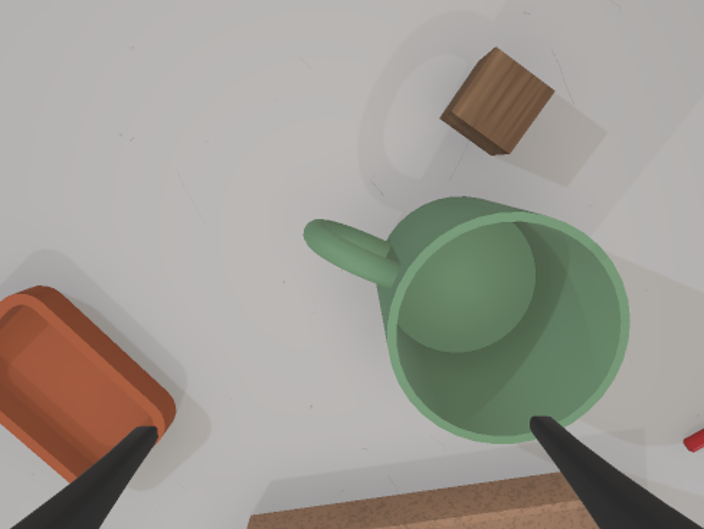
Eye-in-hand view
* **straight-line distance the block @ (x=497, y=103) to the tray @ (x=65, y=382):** 25 centimetres
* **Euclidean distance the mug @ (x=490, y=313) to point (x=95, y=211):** 20 centimetres
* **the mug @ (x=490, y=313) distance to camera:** 25 centimetres
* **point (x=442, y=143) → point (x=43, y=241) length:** 20 centimetres
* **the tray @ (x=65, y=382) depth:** 26 centimetres
